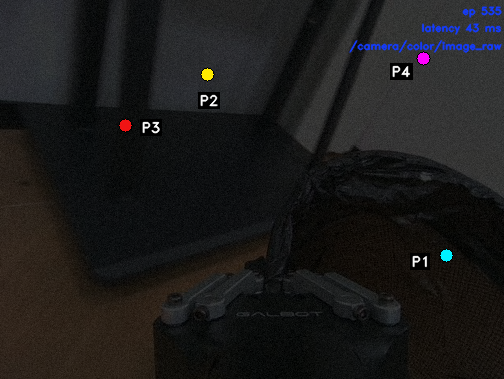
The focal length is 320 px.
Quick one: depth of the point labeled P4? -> 105.9 centimeters
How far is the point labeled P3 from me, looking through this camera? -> 43.9 centimeters
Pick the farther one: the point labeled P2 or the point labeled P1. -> the point labeled P2
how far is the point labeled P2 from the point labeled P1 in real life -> 75.0 centimeters
